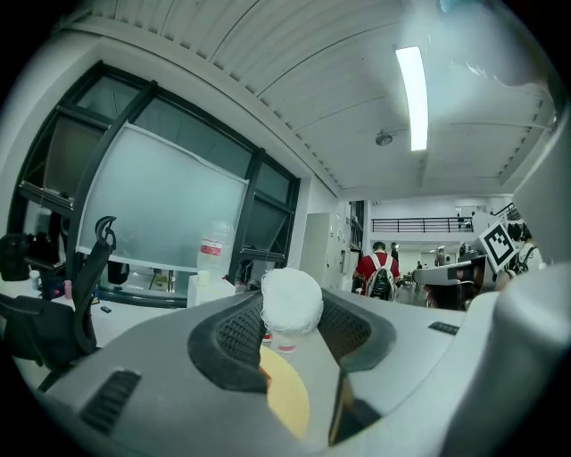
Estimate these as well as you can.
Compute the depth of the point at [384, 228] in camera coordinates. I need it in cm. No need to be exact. ~672 cm
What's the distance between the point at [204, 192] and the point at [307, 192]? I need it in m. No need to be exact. ~1.55 m
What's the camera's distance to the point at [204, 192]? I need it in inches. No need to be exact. ~51 in
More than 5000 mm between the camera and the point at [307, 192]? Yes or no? No
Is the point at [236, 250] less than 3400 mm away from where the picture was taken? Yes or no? Yes
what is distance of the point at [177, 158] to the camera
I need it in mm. ~1040 mm
